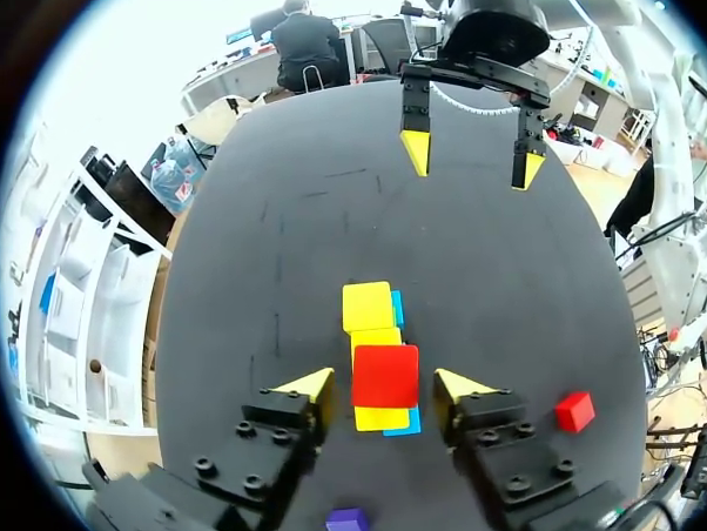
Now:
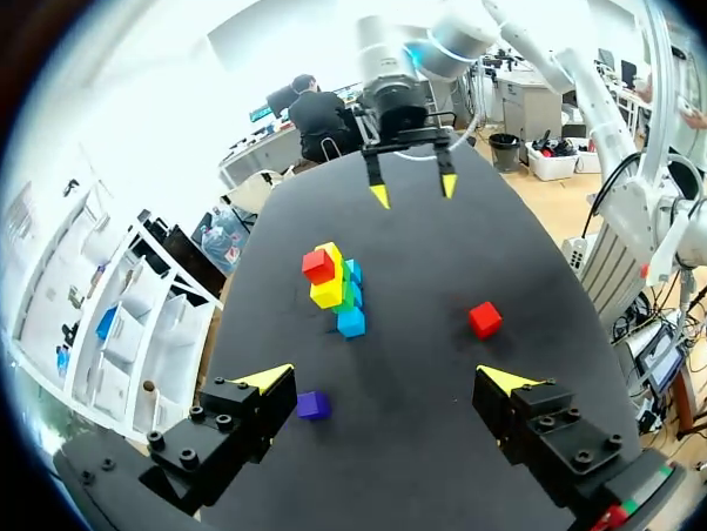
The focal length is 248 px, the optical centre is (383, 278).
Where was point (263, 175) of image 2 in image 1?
[229, 101]
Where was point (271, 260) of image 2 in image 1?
[229, 242]
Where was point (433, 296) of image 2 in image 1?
[517, 368]
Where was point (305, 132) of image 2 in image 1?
[287, 56]
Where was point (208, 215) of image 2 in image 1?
[162, 146]
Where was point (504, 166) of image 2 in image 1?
hidden
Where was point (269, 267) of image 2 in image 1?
[225, 256]
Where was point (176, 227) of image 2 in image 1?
[124, 163]
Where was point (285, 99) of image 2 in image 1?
[272, 22]
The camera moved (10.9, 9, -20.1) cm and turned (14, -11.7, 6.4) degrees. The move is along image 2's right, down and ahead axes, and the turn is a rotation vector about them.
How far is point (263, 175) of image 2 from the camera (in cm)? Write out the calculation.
In image 1: (229, 101)
Lens distortion: too large to triangulate
Depth ≈ 144.8 cm
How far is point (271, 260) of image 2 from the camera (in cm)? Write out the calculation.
In image 1: (229, 242)
Lens distortion: too large to triangulate
Depth ≈ 53.3 cm
